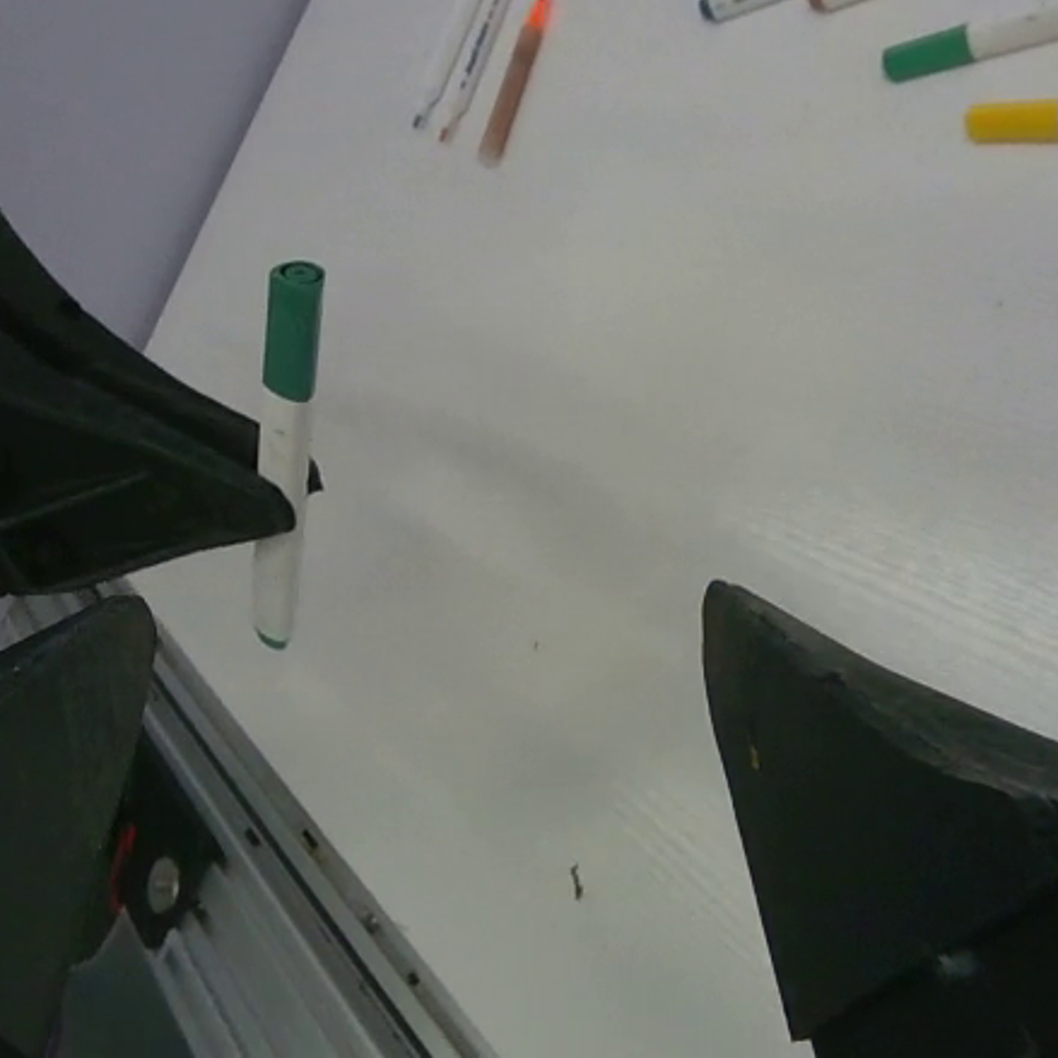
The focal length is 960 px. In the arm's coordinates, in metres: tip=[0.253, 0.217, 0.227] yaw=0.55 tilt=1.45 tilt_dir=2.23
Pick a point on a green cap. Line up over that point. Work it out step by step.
Green cap: pixel (295, 304)
Spot straight below the gripper: (905, 803)
Error right in the picture ≈ -0.034 m
Error up in the picture ≈ 0.079 m
Picture right, in the arm's axes = (cos(yaw), sin(yaw)) = (cos(0.55), sin(0.55)) = (0.853, 0.523)
Picture up, in the arm's axes = (-sin(yaw), cos(yaw)) = (-0.523, 0.853)
Move = error right × picture right + error up × picture up = -0.034 × (0.853, 0.523) + 0.079 × (-0.523, 0.853) = (-0.070, 0.050) m
Goal = tip + move = (0.253, 0.217) + (-0.070, 0.050) = (0.183, 0.267) m
Distance to move = √((-0.070)² + 0.050²) = 0.086 m
Lined up to begin with (within 0.02 m)? 0.086 ≥ 0.02, so no
